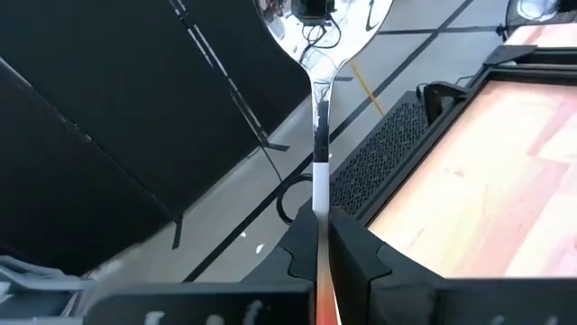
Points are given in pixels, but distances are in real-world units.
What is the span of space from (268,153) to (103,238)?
4.168ft

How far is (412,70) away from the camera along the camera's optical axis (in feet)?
6.65

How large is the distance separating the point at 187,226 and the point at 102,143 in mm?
738

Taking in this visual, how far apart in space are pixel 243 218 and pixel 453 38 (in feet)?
6.34

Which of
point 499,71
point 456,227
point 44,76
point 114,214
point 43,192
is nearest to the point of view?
point 456,227

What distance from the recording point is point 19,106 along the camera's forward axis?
145.1cm

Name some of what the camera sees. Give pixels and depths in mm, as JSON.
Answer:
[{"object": "spoon", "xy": [322, 107], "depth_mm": 101}]

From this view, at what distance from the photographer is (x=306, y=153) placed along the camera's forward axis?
6.376ft

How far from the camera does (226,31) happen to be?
6.016ft

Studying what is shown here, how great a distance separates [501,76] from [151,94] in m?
1.74

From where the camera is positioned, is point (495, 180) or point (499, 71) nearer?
point (495, 180)

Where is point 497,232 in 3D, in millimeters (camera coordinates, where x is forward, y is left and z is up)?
(334, -238, -77)

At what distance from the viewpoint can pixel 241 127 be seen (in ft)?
6.95

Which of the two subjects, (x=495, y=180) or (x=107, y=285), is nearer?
(x=495, y=180)

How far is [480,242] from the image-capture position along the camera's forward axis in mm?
335

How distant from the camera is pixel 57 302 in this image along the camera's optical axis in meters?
1.25

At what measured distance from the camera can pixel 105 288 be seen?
192.8 cm

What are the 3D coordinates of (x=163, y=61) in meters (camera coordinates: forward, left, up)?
(1.698, 0.745, 0.607)
